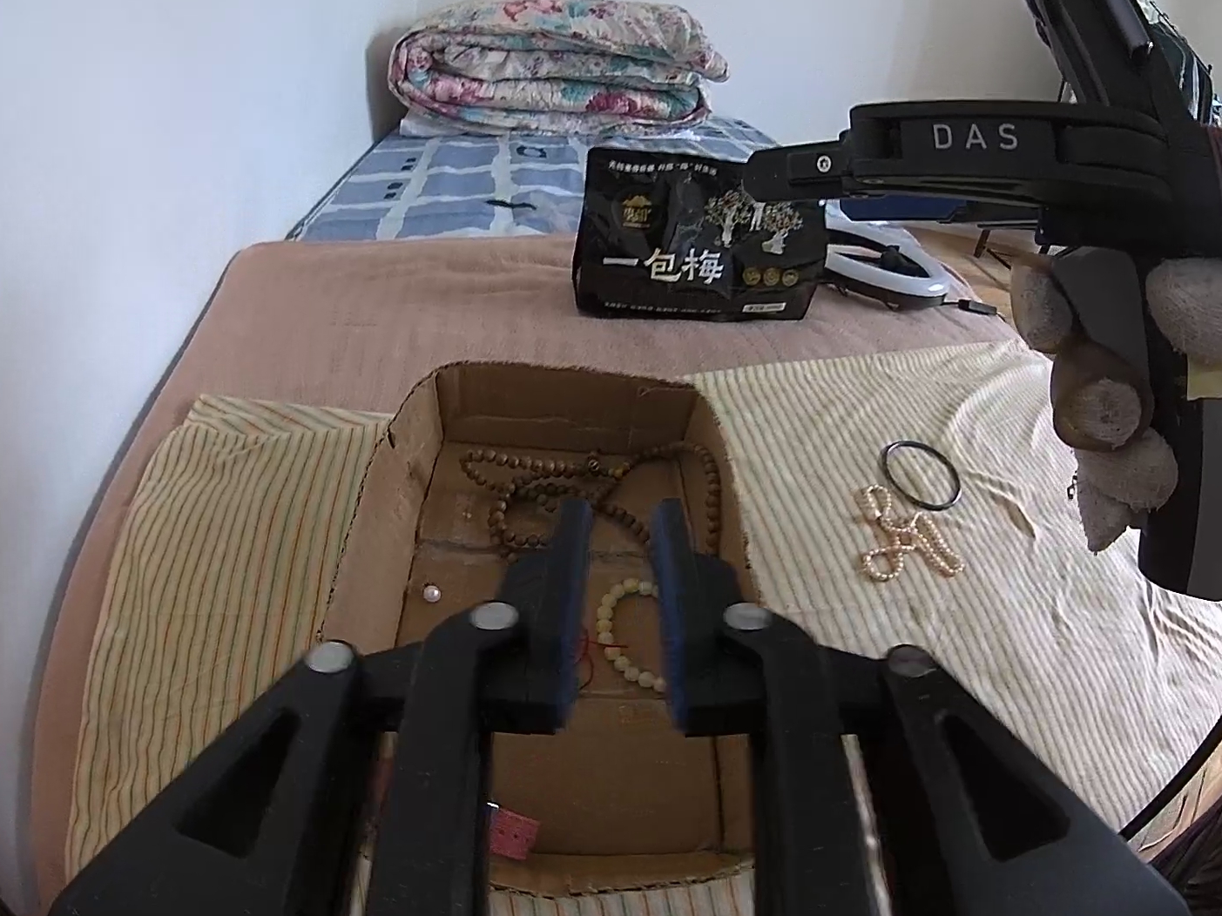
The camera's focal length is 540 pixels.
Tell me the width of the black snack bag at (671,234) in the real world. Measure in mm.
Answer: roughly 148 millimetres
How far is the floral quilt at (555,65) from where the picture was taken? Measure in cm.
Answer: roughly 101.2 centimetres
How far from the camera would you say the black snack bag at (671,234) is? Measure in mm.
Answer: roughly 464 millimetres
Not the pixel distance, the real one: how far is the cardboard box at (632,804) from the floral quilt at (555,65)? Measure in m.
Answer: roughly 1.202 metres
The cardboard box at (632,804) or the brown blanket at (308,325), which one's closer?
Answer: the cardboard box
